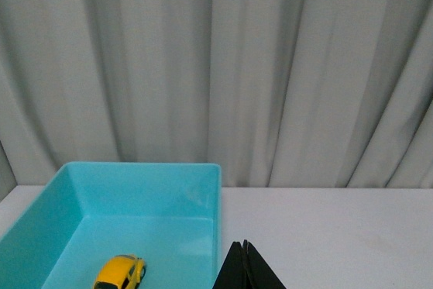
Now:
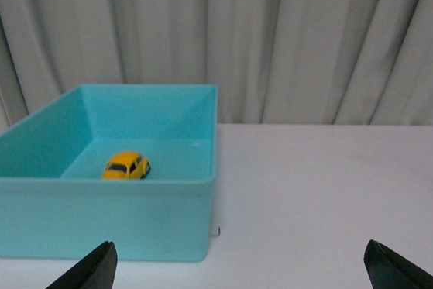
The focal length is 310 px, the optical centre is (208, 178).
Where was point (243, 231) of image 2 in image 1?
hidden
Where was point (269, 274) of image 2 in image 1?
out of view
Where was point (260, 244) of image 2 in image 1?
hidden
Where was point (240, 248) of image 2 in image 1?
hidden
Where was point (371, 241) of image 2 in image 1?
on the gripper
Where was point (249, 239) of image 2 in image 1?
hidden
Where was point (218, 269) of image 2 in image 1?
out of view
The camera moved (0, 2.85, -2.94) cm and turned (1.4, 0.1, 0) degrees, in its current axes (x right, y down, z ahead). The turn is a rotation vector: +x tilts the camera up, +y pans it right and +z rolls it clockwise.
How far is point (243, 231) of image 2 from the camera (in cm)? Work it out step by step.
Match in image 1: hidden, so can't triangulate
Depth: about 35.5 cm
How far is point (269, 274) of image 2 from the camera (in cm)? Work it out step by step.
Match in image 1: out of view, so can't triangulate
Depth: about 30.2 cm
